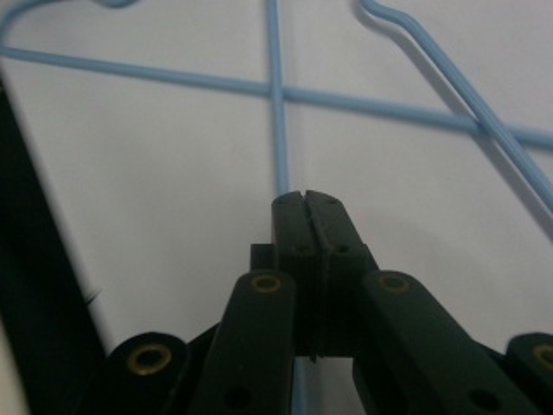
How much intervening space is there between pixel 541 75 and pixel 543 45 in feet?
0.037

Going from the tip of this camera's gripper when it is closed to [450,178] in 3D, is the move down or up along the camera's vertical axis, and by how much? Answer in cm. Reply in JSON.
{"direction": "up", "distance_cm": 1.8}

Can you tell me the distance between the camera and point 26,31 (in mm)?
178

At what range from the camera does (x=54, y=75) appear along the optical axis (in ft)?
0.552

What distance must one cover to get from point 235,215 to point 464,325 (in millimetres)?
82

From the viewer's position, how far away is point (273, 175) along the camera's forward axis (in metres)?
0.137

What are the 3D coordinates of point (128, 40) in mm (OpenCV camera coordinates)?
(-66, -74, 165)

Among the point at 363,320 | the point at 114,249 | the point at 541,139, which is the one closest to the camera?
the point at 363,320

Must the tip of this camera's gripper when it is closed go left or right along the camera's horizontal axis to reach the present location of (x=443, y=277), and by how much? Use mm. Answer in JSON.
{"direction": "right", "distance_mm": 46}

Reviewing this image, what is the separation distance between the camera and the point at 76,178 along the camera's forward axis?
6.05 inches

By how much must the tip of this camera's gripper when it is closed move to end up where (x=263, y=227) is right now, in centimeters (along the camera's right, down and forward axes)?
(-1.1, -0.1, 2.1)

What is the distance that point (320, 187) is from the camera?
133 millimetres

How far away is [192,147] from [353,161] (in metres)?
0.062

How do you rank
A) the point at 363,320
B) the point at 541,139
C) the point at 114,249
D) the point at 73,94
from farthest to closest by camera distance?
the point at 73,94 → the point at 114,249 → the point at 541,139 → the point at 363,320

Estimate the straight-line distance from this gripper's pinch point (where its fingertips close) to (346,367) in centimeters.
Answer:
4.5

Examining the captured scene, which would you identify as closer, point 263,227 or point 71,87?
point 263,227

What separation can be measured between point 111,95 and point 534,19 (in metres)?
0.164

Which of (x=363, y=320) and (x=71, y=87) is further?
(x=71, y=87)

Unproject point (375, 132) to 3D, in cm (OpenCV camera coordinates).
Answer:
(3.5, -2.7, 13.3)

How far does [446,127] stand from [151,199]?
0.363 ft

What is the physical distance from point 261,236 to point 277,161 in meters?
0.028

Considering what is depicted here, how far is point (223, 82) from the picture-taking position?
5.86 inches

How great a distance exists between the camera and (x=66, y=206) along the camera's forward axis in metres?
0.152

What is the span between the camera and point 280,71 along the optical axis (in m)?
0.147

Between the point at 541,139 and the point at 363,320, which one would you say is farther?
the point at 541,139

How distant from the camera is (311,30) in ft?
0.486

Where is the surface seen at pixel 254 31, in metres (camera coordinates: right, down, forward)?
(-0.009, -0.072, 0.153)
